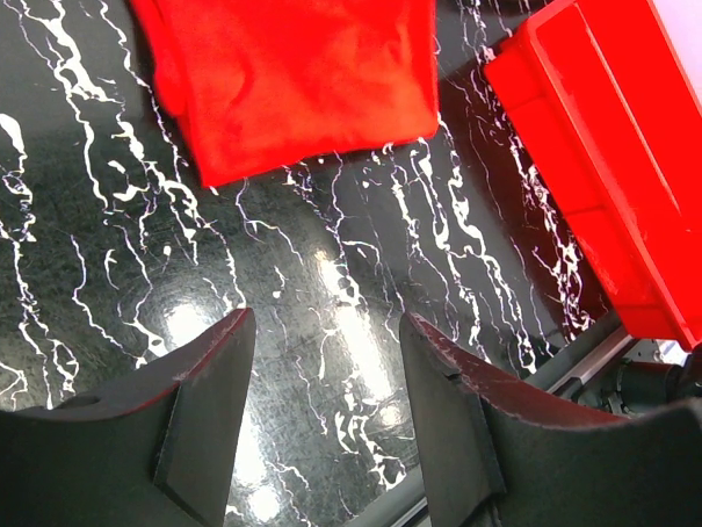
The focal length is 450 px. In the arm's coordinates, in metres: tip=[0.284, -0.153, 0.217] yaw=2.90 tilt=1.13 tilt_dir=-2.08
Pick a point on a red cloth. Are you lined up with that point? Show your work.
Red cloth: at (277, 73)
Where the gripper would land if it went straight down: (190, 337)
Error right in the picture ≈ 0.044 m
Error up in the picture ≈ 0.205 m
Picture right, in the arm's axes = (cos(yaw), sin(yaw)) = (cos(2.90), sin(2.90)) = (-0.971, 0.239)
Picture up, in the arm's axes = (-sin(yaw), cos(yaw)) = (-0.239, -0.971)
Move = error right × picture right + error up × picture up = 0.044 × (-0.971, 0.239) + 0.205 × (-0.239, -0.971) = (-0.092, -0.189) m
New position = tip + move = (0.284, -0.153) + (-0.092, -0.189) = (0.192, -0.342) m
Length of the move = √((-0.092)² + (-0.189)²) = 0.210 m
Lined up (within 0.02 m)? 0.210 ≥ 0.02, so no
